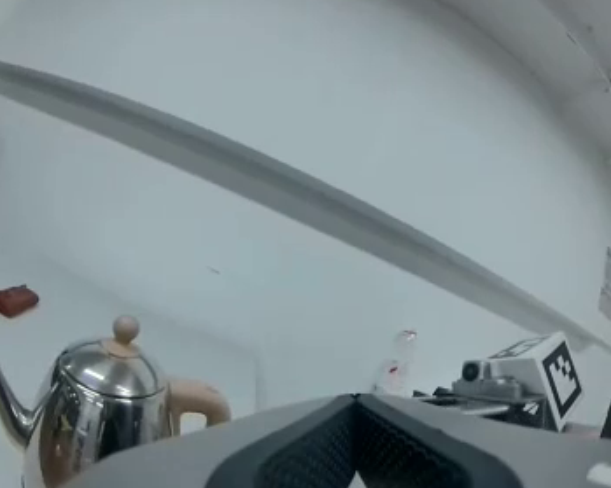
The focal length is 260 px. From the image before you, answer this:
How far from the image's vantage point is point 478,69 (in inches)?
46.37

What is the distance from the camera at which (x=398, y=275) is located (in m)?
1.14

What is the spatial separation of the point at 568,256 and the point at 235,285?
1.86 meters

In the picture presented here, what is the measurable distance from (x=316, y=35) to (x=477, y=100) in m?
0.88

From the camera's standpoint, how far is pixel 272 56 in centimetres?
105.8

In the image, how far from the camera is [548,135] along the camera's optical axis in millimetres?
1195

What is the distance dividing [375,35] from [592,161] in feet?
6.01

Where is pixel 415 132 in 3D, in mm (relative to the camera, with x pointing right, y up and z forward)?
(473, 515, 1077)

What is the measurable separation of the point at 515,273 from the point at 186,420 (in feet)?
4.71

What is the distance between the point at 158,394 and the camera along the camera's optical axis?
186 mm

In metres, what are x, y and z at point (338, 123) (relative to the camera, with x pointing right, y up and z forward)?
(0.123, 0.500, 1.046)

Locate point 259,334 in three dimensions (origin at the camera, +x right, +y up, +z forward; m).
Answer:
(-0.197, -0.374, 1.070)

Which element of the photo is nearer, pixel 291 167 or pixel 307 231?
pixel 291 167

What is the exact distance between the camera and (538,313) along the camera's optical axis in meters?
1.19

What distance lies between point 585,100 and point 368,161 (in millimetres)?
1803

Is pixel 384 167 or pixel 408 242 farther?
pixel 408 242

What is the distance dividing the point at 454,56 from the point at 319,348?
66.33 inches

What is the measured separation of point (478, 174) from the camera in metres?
1.09

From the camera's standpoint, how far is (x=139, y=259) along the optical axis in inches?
41.45

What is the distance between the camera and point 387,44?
1.12 m
